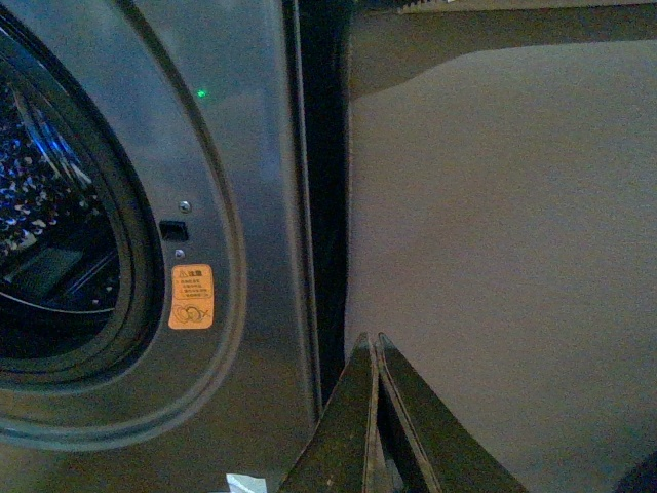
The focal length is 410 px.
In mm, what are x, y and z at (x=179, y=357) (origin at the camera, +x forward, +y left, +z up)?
(317, 116, -83)

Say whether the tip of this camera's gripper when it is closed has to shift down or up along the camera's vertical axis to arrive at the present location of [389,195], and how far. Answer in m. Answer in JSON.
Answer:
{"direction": "up", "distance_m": 0.056}

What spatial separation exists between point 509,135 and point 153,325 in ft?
0.905

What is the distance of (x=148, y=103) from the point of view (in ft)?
0.705

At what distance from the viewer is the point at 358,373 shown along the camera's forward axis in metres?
0.083

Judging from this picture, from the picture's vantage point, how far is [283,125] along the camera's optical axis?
21.4 cm

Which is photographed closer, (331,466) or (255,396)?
(331,466)

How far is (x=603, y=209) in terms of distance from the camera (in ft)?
0.777

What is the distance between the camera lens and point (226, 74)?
203mm

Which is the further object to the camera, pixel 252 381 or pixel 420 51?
pixel 252 381

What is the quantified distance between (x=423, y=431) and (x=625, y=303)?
267 millimetres

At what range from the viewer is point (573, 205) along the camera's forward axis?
0.237 m

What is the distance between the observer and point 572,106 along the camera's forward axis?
21.2 centimetres

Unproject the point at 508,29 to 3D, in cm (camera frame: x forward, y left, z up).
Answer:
(19.9, -8.8, 10.9)

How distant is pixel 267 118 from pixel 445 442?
18.5cm

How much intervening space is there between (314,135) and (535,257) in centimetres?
15.6

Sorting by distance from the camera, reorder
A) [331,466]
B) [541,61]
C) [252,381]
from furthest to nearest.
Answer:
[252,381] > [541,61] > [331,466]

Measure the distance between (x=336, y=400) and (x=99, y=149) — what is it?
0.741ft

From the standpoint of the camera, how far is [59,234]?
71.6 centimetres

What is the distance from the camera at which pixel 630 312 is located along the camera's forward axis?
0.880 ft

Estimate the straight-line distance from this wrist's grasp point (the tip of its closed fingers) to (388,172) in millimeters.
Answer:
158

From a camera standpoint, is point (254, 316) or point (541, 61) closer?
point (541, 61)

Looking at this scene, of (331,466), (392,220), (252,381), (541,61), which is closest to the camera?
(331,466)

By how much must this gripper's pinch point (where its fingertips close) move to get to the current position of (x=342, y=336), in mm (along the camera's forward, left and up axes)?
(211, -2, -42)

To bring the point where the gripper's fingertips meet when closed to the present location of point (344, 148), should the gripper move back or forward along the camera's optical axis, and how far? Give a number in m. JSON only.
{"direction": "forward", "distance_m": 0.137}

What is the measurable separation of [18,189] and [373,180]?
28.61 inches

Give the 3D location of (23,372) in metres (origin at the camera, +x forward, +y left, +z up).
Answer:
(0.365, 0.276, -0.109)
